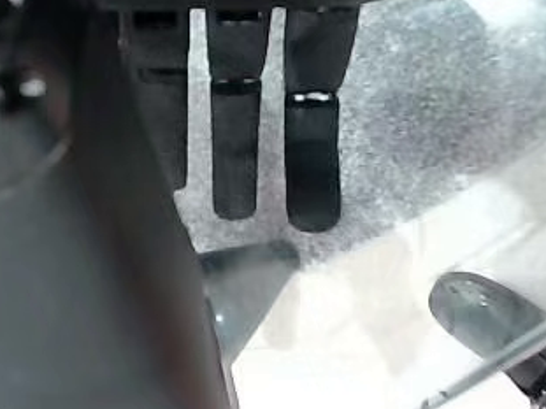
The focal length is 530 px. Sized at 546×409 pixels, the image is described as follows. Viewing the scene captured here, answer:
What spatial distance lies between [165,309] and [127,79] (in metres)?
0.028

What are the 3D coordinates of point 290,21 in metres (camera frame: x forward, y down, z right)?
(0.128, -0.045, 0.004)

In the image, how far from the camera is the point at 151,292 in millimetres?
61

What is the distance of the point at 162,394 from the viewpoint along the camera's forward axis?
7.1cm

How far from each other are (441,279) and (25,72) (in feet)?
1.971

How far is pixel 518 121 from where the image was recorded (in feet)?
1.744

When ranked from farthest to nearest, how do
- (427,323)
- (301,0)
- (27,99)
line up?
(427,323) > (301,0) > (27,99)

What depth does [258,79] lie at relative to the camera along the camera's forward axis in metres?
0.152

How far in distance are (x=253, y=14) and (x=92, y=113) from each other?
8.6 cm

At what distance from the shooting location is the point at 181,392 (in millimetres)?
73

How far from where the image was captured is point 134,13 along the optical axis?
4.21 inches

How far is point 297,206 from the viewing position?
0.162 meters

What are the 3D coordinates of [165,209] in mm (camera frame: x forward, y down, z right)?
(65, 1, -14)

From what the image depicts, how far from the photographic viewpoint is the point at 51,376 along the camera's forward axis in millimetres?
60

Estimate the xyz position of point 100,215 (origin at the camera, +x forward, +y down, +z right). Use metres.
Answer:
(0.051, 0.001, -0.017)

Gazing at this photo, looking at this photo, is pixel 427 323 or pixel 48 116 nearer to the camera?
pixel 48 116

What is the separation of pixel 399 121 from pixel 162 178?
522mm

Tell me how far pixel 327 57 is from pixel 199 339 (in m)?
0.088

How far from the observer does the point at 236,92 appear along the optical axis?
0.502ft

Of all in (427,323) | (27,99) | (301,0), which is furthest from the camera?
(427,323)

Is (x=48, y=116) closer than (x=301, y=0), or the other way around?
(x=48, y=116)

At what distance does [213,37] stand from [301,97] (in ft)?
0.102
